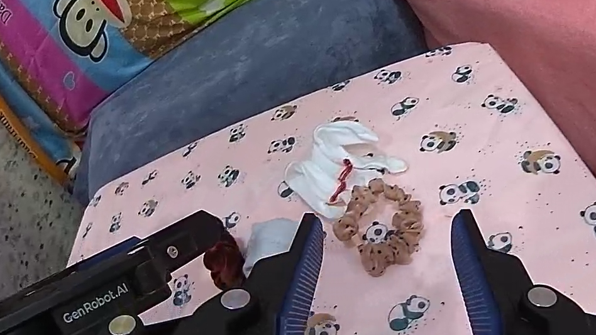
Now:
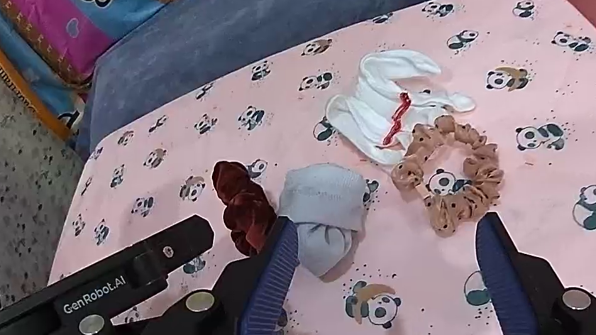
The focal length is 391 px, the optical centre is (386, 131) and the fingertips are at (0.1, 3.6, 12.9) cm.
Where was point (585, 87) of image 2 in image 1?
[505, 146]
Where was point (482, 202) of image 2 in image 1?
[403, 249]
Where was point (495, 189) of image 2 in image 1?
[415, 238]
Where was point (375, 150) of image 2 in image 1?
[323, 206]
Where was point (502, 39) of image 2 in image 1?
[439, 104]
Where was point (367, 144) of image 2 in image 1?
[317, 202]
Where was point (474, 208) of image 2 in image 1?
[397, 254]
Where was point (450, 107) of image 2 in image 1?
[386, 170]
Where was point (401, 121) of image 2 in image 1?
[346, 182]
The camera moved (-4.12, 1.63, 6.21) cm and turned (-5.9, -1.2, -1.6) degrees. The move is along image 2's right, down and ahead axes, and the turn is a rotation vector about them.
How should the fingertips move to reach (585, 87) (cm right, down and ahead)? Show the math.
In image 1: (505, 146)
Lens distortion: too large to triangulate
Depth ~ 27.7 cm
Right of the camera ~ 15.6 cm
Down from the camera ~ -3.4 cm
From the fingertips = (right, down, depth) - fingertips = (15.6, -3.4, 27.7) - (0.1, 3.6, 12.9) = (15.5, -7.0, 14.8) cm
Between the fingers? no
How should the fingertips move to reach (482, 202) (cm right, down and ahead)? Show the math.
In image 1: (403, 249)
Lens distortion: small
Without the rotation = (403, 249) rotated by (5.9, 1.2, 1.6) degrees = (408, 207)
Parallax in x = 408 - 482 = -74 px
Pixels from centre = 408 - 386 = 22 px
Depth = (focal length * move right - pixels from centre * move ahead) / parallax = (391 * (-4.12) - 22 * 6.21) / (-74) = (-1610.92 - 136.62) / (-74) = -1747.54 / (-74) = 23.6 cm
Right of the camera ~ 6.0 cm
Down from the camera ~ 4.4 cm
From the fingertips = (right, down, depth) - fingertips = (6.0, 4.4, 23.6) - (0.1, 3.6, 12.9) = (5.9, 0.8, 10.7) cm
Between the fingers? no
